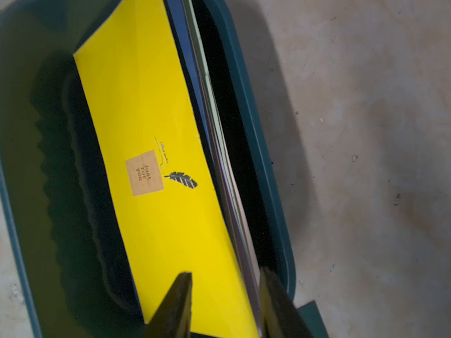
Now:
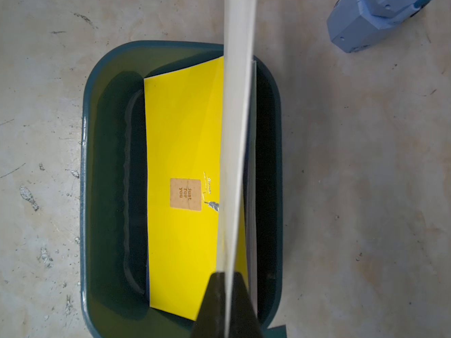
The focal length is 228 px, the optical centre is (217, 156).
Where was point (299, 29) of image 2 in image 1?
out of view
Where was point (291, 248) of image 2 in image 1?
[306, 211]
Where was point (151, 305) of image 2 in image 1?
[145, 321]
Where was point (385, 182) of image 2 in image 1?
[408, 96]
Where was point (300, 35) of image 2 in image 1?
out of view
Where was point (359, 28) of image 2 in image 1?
out of view
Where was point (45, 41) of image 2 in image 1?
out of view
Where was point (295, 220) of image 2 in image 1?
[301, 175]
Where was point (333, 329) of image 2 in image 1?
[385, 298]
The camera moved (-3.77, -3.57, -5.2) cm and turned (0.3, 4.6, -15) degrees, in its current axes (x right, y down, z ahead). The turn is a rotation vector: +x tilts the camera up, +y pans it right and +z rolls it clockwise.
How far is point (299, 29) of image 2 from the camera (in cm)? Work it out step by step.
Same point in image 1: out of view, so can't triangulate
Depth ≈ 27.8 cm
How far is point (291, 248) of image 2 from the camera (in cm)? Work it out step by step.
Same point in image 1: (306, 211)
Lens distortion: small, but non-square pixels can throw off triangulation
Depth ≈ 27.0 cm
